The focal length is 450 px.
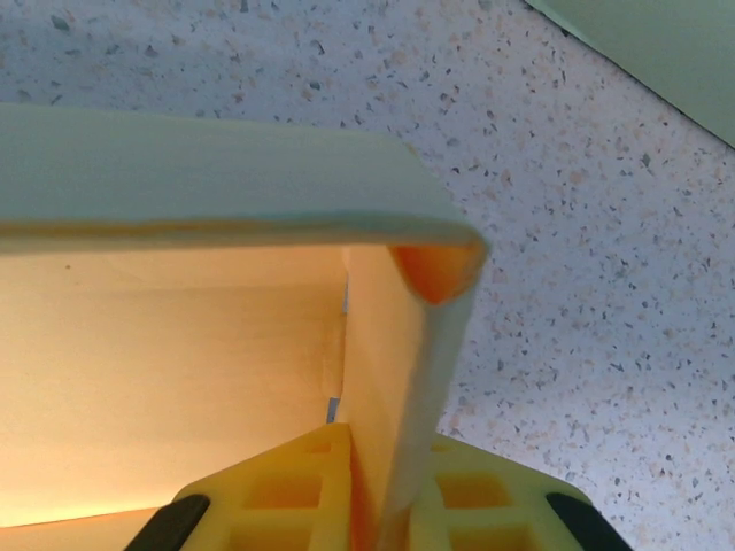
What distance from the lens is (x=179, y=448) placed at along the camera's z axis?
0.113 metres

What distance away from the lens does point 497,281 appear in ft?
0.446

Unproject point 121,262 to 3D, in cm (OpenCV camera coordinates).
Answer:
(-5.2, -0.4, 9.4)

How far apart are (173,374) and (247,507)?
5.3 centimetres

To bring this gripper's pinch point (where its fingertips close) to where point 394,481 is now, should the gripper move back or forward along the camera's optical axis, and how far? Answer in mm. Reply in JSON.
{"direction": "back", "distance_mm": 31}

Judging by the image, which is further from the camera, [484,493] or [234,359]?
[234,359]

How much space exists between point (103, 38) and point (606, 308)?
0.535 ft

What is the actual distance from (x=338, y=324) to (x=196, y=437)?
4.7 cm

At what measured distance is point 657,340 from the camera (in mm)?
149

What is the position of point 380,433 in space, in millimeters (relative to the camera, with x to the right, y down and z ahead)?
(2, 22, 66)

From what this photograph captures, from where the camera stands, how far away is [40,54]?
0.109m

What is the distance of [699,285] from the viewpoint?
152 millimetres

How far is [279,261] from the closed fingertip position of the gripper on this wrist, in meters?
0.044

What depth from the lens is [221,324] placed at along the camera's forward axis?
10.3cm

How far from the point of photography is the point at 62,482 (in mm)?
111

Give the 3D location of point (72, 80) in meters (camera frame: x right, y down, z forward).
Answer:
(-0.074, -0.050, 0.111)

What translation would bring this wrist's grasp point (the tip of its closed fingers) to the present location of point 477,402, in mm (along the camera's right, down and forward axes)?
(31, 2, 42)

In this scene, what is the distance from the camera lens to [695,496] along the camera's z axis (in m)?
0.153

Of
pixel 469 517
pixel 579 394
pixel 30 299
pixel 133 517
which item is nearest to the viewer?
pixel 469 517

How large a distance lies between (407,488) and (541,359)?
0.092 meters

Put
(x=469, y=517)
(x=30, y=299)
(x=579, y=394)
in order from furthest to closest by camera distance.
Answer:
1. (x=579, y=394)
2. (x=30, y=299)
3. (x=469, y=517)

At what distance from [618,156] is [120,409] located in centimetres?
16.1

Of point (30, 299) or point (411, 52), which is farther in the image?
point (411, 52)

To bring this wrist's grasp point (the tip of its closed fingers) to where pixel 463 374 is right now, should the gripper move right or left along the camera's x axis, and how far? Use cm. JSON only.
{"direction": "right", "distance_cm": 2.7}

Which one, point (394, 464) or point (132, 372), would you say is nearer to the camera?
point (394, 464)

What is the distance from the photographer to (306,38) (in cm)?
12.3

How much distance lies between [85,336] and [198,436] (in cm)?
3.6
